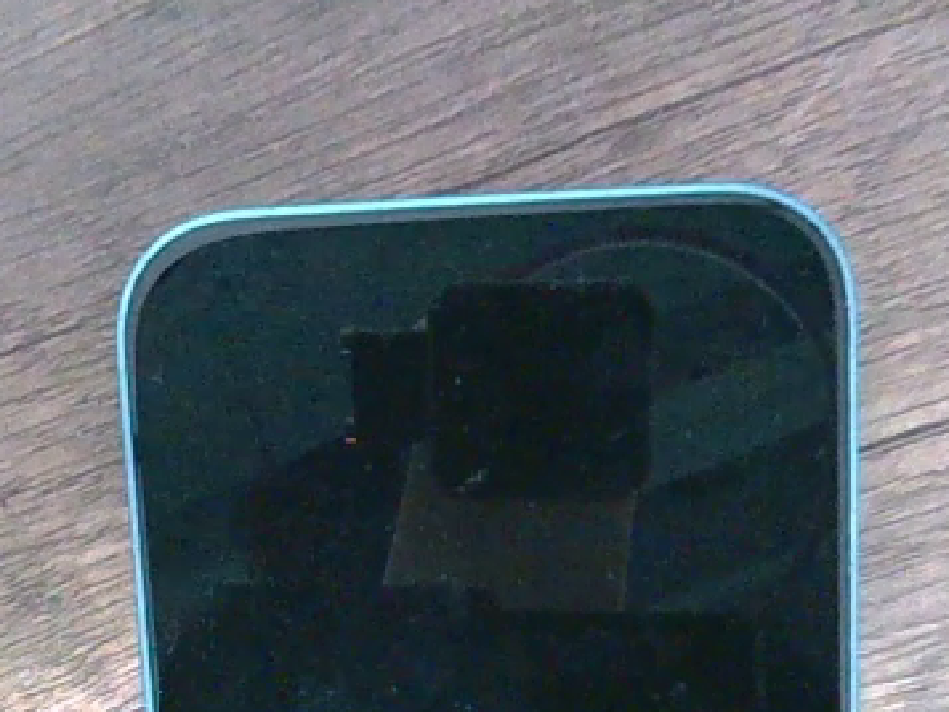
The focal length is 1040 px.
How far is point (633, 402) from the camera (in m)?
0.101
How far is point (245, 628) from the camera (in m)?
0.105
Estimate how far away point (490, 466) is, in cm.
10.2
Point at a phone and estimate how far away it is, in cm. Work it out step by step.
Position in the image: (495, 471)
Edge pixels: (146, 679), (855, 664)
Size in the image = √((855 - 146)² + (679 - 664)²) = 709 px
Actual size ≈ 7.1 cm
Depth = focal length × actual size / size in the image = 1040 × 7.1 / 709 = 10.4 cm
